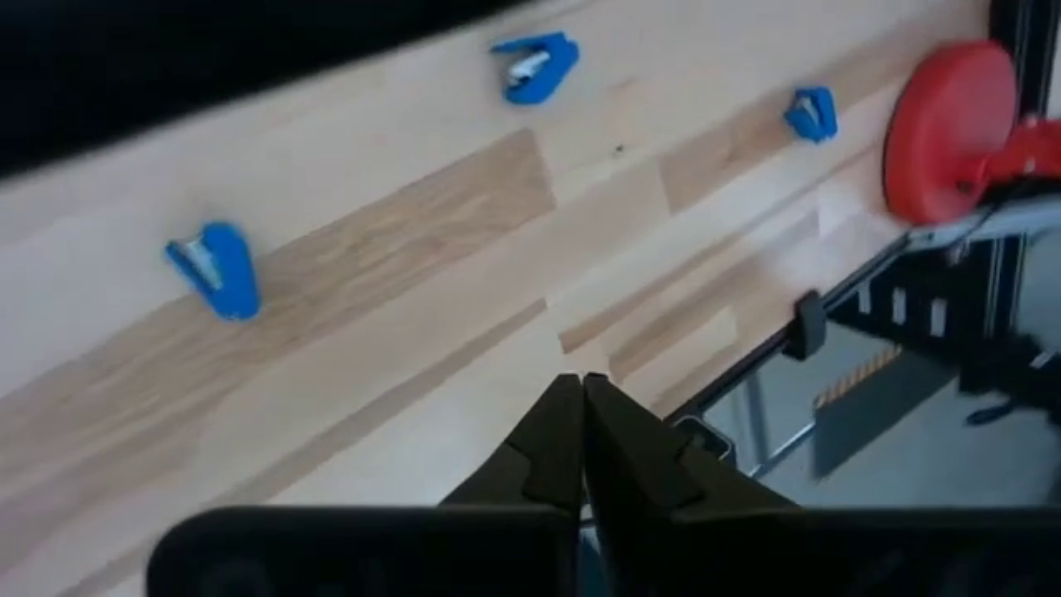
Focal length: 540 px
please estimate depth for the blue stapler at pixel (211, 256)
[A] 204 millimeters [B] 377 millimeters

A

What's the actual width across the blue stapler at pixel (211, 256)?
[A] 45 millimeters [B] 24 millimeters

B

